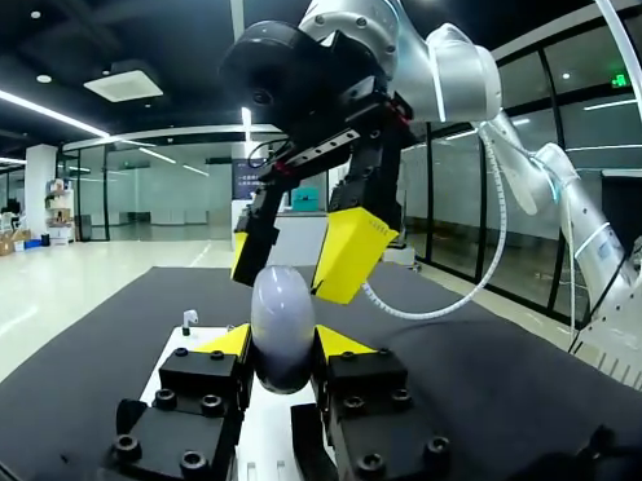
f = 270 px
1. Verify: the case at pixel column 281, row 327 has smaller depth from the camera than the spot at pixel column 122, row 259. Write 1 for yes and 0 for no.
1
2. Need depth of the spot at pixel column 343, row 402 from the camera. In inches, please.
3 inches.
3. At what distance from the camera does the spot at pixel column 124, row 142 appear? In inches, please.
167 inches.
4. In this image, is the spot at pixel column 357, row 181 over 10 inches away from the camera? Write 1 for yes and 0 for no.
0
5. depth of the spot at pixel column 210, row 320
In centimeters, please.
37 centimeters.
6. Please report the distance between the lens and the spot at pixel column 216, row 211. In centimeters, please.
473 centimeters.
